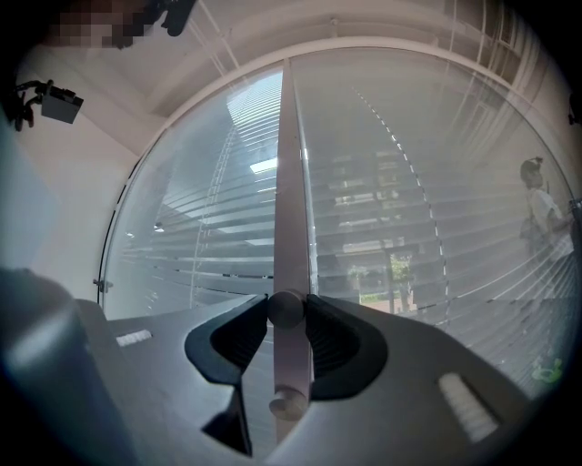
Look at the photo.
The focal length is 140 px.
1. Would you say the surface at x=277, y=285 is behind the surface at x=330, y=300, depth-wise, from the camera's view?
Yes.
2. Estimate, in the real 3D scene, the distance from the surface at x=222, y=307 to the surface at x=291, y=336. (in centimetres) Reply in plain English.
Straight line: 7 cm.
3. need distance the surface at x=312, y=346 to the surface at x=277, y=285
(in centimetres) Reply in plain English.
It comes to 6 cm.
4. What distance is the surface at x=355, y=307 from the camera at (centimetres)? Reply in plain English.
I'd say 7 cm.
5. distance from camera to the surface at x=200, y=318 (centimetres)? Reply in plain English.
Approximately 6 cm.
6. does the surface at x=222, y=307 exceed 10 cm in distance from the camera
No.
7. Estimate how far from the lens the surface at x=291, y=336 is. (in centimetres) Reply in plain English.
I'd estimate 10 cm.
